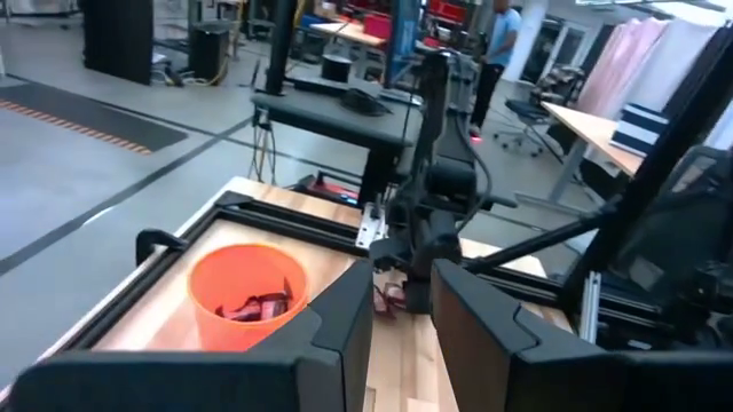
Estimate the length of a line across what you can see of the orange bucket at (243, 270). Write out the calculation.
True size ≈ 14.0 cm
Edges: (194, 308), (307, 282)
Apparent size = √((307 - 194)² + (308 - 282)²) = 116 px
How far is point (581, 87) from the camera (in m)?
4.391
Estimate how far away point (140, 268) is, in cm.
56.9
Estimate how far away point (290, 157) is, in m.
3.064
